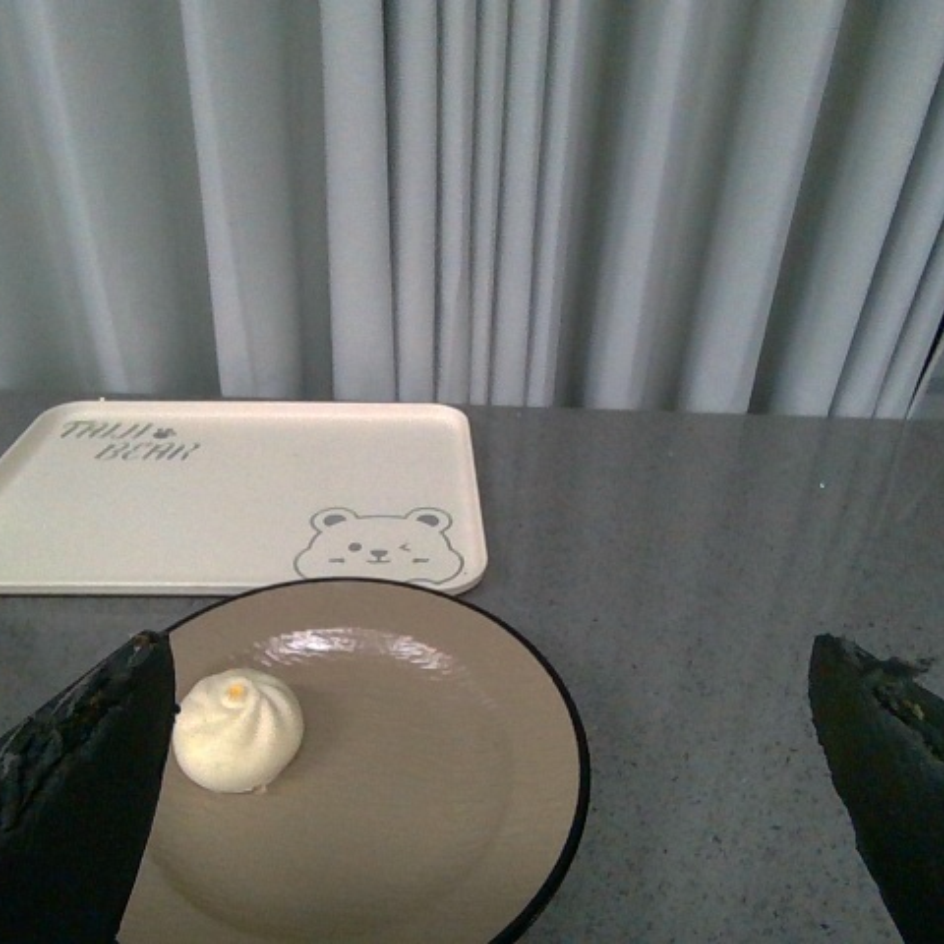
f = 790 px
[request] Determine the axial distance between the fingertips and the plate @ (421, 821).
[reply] 0.142 meters
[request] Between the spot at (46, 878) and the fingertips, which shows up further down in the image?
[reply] the spot at (46, 878)
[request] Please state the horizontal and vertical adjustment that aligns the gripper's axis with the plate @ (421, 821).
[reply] left 0.004 meters; down 0.226 meters
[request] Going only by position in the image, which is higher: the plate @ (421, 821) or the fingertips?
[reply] the fingertips
